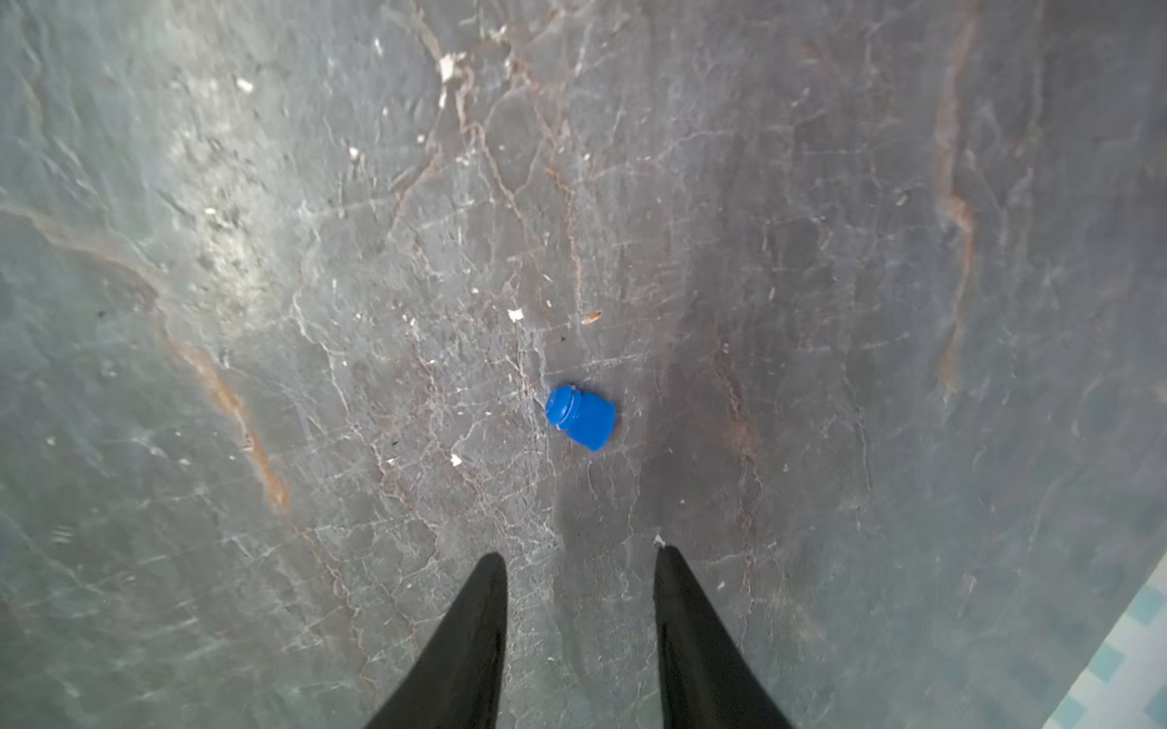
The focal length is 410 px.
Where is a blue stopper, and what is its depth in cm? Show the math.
Position in the image: (581, 414)
Endpoints: (548, 399), (611, 432)
Size in the image = sqrt((611 - 548)^2 + (432 - 399)^2) = 71 px
Actual size: about 2.7 cm
Depth = focal length * actual size / size in the image = 410 * 2.7 / 71 = 15.6 cm
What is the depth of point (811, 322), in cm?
15.7
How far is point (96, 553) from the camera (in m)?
0.127
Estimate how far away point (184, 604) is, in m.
0.139
